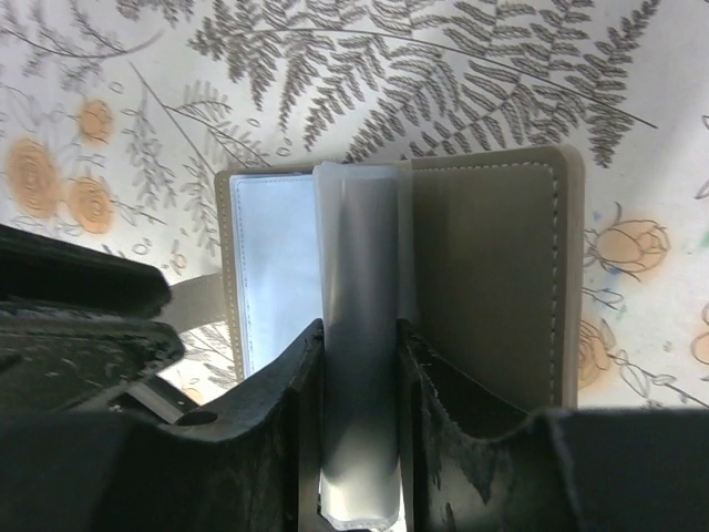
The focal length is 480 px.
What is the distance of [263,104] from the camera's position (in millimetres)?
180

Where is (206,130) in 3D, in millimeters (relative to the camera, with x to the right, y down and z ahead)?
(-59, -54, 193)

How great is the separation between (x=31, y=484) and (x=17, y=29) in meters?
0.264

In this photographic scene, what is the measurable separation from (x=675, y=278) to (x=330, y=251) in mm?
102

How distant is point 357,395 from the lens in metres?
0.122

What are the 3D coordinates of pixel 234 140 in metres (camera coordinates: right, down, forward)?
(-0.047, -0.049, 0.188)

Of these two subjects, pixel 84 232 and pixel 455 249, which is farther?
pixel 84 232

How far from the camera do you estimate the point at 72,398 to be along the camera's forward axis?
0.112 meters

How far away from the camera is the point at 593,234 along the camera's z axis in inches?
5.67

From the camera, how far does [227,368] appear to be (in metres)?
0.216

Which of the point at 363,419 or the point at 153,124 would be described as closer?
the point at 363,419

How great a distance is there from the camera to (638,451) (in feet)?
0.103

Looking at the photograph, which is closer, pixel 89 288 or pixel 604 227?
pixel 89 288

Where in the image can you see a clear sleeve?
(360,334)

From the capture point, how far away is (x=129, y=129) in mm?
209

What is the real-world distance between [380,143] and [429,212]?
0.041 m

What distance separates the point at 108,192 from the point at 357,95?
13.0 cm

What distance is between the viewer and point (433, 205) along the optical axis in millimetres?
136
